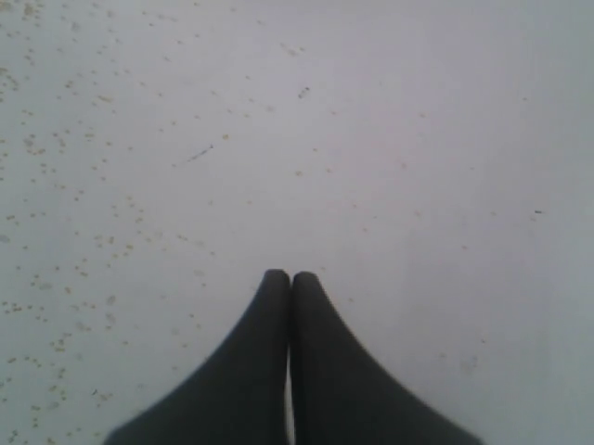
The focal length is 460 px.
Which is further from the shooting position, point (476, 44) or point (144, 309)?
point (476, 44)

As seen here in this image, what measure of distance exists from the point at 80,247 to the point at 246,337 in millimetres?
175

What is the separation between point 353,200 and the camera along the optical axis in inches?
9.55

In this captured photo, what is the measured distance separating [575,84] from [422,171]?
100mm

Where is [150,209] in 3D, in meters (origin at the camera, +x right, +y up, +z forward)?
(-0.075, -0.002, 0.236)

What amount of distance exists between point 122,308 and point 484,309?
7.32 inches

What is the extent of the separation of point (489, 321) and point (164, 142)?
19.4 cm

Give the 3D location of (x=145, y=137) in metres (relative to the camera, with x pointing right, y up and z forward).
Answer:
(-0.078, 0.035, 0.239)

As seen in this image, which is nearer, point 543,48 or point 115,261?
point 115,261

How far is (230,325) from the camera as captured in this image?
23.3cm

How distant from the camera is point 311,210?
0.790 feet

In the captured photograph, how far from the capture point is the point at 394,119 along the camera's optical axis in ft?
0.813

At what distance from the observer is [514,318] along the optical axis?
0.794 ft

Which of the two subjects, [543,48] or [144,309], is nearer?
[144,309]

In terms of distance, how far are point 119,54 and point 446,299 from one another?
21.5 cm

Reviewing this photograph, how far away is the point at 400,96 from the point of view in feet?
0.818

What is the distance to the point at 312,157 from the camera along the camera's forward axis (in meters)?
0.243

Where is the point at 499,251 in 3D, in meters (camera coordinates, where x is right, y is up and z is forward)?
(0.108, -0.025, 0.245)

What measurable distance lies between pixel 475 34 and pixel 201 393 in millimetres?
249

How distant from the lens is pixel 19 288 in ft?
0.749

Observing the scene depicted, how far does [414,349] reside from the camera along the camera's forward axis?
0.779 ft
